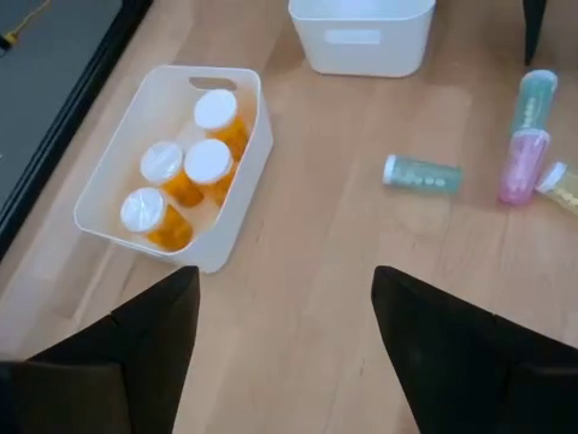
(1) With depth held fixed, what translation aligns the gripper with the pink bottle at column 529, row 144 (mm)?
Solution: 228 mm right and 5 mm up.
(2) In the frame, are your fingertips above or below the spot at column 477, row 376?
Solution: The fingertips appear above the spot at column 477, row 376 in the frame.
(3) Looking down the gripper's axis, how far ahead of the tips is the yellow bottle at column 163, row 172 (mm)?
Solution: Around 273 mm to go.
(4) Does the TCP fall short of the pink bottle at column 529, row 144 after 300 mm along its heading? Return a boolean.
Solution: False
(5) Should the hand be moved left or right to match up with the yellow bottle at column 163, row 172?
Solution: Pretty sure it's left.
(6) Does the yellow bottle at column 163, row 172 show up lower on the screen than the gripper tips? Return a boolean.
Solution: False.
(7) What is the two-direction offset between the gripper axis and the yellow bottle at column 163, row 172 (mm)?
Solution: Move 93 mm left and 29 mm down.
